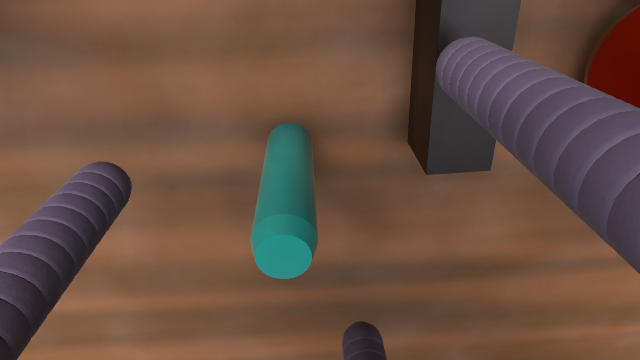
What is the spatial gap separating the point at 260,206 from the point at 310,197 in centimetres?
1.7

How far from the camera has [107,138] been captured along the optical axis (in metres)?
0.173

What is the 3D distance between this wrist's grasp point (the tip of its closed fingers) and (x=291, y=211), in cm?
2.7

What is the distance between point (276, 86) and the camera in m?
0.165

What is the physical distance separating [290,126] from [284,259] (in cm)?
7.5

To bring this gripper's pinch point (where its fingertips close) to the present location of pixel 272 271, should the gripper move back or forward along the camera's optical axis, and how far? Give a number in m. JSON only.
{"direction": "back", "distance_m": 0.027}

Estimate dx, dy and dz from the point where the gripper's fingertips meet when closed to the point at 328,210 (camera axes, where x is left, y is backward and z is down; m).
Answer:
(-0.008, -0.056, 0.006)

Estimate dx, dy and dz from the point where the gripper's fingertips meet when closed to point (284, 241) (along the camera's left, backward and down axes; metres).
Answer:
(0.006, 0.033, 0.008)

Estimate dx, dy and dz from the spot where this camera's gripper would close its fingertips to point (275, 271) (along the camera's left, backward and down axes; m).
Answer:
(0.009, 0.028, 0.017)

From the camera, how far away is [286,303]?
0.745ft

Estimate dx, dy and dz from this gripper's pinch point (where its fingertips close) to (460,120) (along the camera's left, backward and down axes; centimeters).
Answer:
(-5.4, -0.2, -3.0)

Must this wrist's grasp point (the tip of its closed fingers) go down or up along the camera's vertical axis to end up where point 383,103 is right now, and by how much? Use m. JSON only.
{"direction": "up", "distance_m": 0.042}

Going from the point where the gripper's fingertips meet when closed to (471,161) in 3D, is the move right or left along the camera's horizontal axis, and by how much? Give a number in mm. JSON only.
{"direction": "right", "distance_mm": 61}

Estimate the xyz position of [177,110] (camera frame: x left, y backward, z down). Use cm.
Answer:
(6.0, -16.8, -2.9)

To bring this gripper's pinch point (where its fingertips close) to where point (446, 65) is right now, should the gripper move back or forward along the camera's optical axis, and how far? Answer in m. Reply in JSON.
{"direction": "back", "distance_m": 0.037}

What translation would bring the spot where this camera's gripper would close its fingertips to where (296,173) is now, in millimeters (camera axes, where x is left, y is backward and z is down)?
(4, 6, -11)

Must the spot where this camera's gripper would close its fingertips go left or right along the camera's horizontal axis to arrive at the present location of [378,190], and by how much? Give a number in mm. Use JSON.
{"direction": "right", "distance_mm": 32}

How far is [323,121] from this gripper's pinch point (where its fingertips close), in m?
0.048

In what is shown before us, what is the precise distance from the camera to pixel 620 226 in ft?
0.155

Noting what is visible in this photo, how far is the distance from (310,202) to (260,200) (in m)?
0.016
